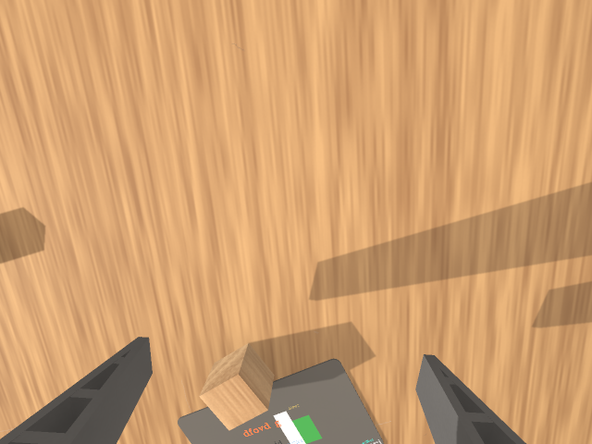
Compute the distance along the gripper's forward axis from the finger tips to the card. Use inches.
0.8 in
How far forward until the jaws are level with the spot at (136, 34)?
(A) 1.4 in
(B) 3.2 in
(C) 4.8 in
(D) 2.1 in
(A) 1.4 in
Left/right offset of the cube with respect to the end effector? Use inches.
0.7 in to the left
Along the gripper frame's vertical axis, how far is the cube from where the gripper points? Use inches.
0.6 in down
Which way should you move, and how far in each direction, so you point directly at the card?
(A) 0.1 in to the right, 1.9 in up
(B) 0.1 in to the right, 1.9 in down
(B) 0.1 in to the right, 1.9 in down
How far must I push the gripper forward so the fingertips line up with the spot at (29, 141)?
(A) 1.4 in
(B) 2.9 in
(A) 1.4 in
Question for the scene: gripper goes 1.6 in ahead in its facing direction — is the spot at (464, 246) still beyond it?
(A) Yes
(B) No
(B) No
what sideways move puts the gripper in line with the spot at (136, 34)?
(A) 2.1 in to the left
(B) 2.1 in to the right
(A) 2.1 in to the left
